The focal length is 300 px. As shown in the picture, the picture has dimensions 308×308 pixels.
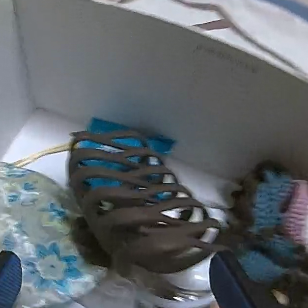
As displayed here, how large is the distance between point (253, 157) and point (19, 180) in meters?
0.15

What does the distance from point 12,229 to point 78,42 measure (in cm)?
11.2

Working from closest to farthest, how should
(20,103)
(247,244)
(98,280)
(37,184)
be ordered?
(98,280) → (247,244) → (37,184) → (20,103)

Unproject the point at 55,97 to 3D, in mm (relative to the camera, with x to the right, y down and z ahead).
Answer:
(-73, -43, 215)

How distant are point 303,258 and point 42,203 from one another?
147 mm

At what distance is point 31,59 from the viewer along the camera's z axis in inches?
7.33

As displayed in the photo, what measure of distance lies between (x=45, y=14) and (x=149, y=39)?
0.205 ft

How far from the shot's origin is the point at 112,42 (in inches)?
6.27

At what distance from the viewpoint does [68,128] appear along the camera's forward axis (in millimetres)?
231

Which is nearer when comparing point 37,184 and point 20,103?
point 37,184

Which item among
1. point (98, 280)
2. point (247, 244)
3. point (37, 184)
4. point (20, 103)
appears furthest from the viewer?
point (20, 103)

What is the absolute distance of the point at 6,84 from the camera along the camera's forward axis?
0.18 metres

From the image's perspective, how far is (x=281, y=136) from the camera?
0.567ft

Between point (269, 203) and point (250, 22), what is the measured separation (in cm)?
25.7

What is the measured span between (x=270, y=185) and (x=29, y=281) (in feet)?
0.45

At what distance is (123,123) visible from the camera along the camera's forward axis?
0.21m

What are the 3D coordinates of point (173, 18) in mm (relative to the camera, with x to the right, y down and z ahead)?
(25, -154, 322)

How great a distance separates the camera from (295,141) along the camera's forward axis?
17.1 cm

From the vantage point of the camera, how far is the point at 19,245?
0.436 ft

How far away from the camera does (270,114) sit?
165 millimetres

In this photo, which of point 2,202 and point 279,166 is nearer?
point 2,202

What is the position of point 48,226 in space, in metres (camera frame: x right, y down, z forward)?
(-0.054, 0.037, 0.146)

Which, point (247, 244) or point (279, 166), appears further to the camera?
point (279, 166)
